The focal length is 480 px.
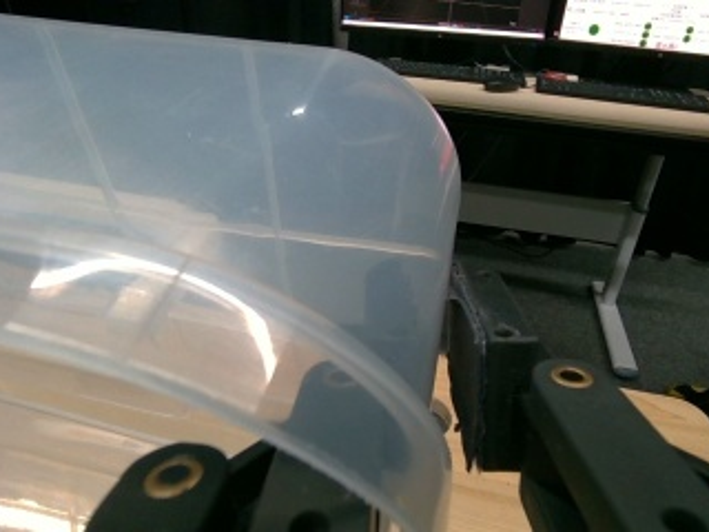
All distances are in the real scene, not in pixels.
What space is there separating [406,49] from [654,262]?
4.411 ft

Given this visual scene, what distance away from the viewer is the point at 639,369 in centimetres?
141.1

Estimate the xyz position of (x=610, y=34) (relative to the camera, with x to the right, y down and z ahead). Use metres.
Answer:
(0.741, -0.671, 1.335)

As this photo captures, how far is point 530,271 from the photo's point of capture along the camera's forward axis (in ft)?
6.12

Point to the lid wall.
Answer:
(253, 275)

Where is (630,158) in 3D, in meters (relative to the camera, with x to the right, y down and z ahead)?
(1.083, -0.422, 1.809)

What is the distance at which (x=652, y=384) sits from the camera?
135.8 cm

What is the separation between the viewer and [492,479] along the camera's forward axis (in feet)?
1.15

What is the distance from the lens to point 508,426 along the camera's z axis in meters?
0.08

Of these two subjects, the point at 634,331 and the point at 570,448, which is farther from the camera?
the point at 634,331

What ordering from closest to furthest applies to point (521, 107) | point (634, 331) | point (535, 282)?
point (521, 107) < point (634, 331) < point (535, 282)

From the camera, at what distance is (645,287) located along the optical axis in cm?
179.4

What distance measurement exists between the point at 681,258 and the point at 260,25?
6.477 ft

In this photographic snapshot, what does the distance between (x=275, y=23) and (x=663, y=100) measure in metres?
1.34

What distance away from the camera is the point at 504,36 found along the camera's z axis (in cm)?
144.9

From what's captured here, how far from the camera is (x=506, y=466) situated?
0.08 metres

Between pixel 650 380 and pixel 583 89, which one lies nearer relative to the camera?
pixel 583 89

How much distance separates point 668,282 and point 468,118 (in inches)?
52.89
